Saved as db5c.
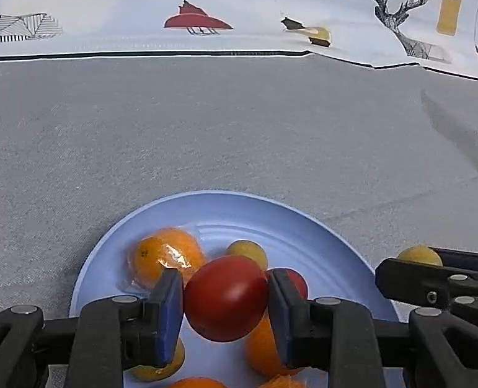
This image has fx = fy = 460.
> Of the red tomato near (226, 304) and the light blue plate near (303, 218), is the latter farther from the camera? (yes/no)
yes
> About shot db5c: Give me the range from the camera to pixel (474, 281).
Approximately 0.16 m.
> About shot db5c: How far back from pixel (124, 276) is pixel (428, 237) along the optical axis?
Pixel (428, 237) is 0.12 m farther back.
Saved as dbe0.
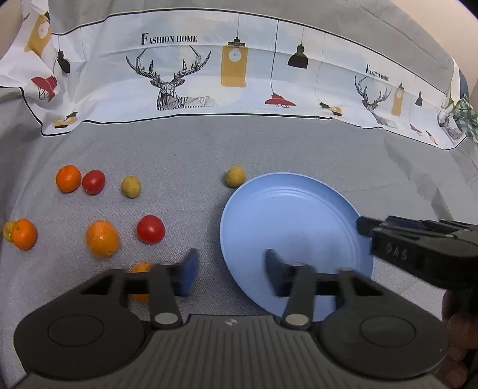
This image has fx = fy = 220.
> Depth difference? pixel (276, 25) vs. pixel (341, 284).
Around 0.33 m deeper.
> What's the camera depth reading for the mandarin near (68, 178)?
The depth is 0.24 m.
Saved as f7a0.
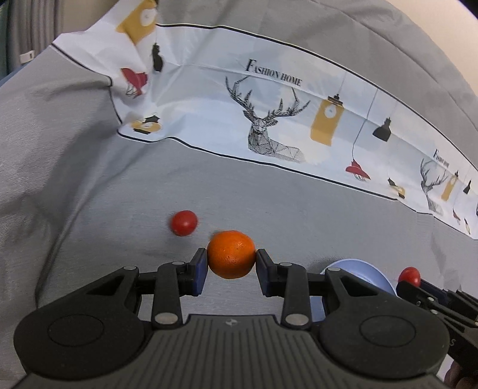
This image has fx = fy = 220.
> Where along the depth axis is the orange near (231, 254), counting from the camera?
I'd estimate 0.14 m.
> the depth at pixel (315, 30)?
Looks like 0.34 m.
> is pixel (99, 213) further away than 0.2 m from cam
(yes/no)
yes
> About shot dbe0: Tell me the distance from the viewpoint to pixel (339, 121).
That's 0.47 m.
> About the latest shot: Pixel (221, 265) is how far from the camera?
Roughly 0.14 m.
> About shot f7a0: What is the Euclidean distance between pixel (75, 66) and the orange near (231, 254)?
Roughly 0.31 m in a straight line.
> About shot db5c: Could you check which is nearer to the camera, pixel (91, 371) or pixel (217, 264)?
pixel (91, 371)
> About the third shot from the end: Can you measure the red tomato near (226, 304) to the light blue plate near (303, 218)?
Roughly 0.17 m.
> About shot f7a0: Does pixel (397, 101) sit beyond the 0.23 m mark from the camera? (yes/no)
yes
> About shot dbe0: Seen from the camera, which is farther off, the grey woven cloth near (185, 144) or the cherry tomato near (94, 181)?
That would be the grey woven cloth.
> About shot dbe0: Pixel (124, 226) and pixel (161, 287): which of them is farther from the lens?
Pixel (124, 226) is the more distant one.
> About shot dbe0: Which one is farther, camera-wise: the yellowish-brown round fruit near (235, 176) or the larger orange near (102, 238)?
It would be the yellowish-brown round fruit.
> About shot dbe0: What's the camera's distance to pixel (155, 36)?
Close to 0.36 m.
